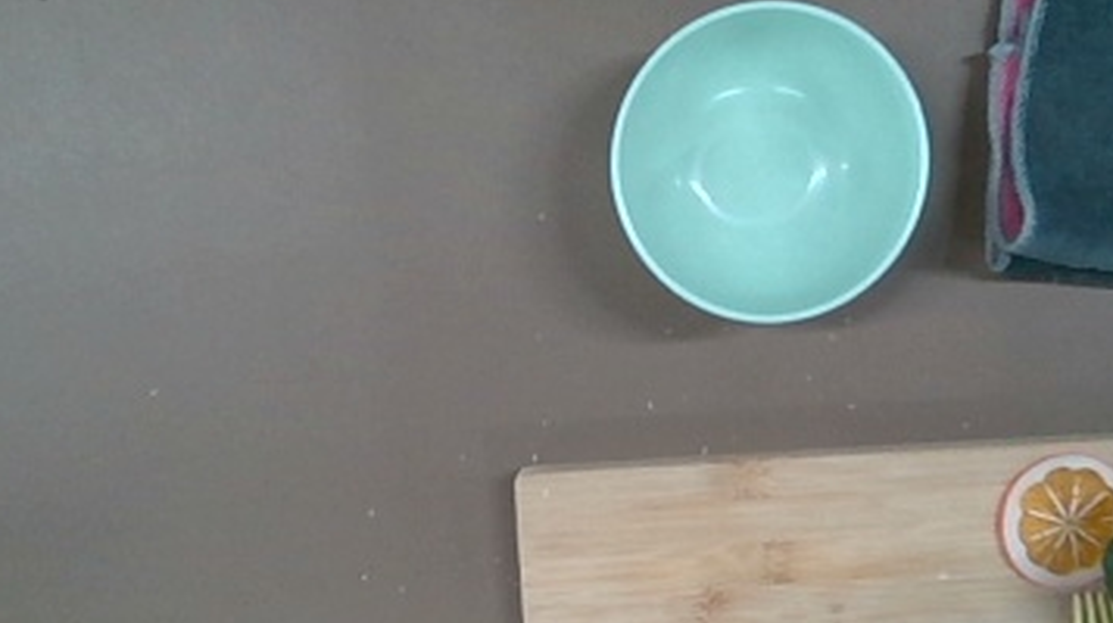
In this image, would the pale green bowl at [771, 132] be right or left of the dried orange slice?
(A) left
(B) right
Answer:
(A)
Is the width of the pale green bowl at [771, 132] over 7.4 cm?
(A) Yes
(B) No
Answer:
(A)
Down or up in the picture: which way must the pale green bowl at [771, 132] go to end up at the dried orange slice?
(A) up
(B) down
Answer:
(B)
